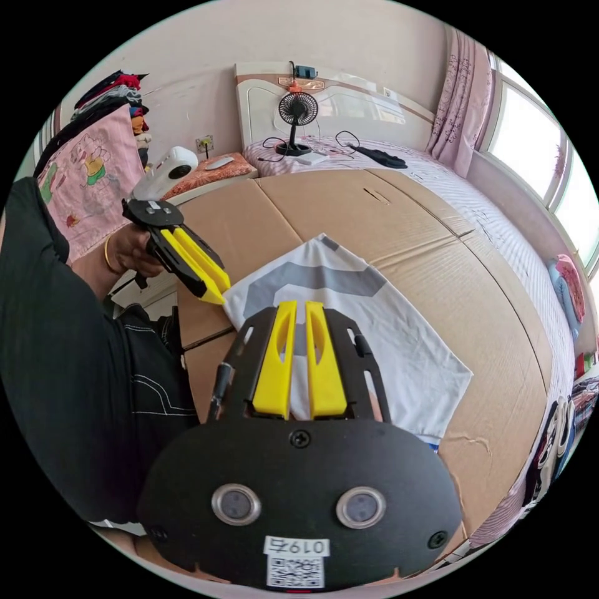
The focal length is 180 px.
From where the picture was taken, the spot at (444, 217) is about 20.4 in away.
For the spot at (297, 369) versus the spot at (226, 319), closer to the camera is the spot at (297, 369).
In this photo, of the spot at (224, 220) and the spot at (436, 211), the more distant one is the spot at (436, 211).
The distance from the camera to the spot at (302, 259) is 12.4 in.
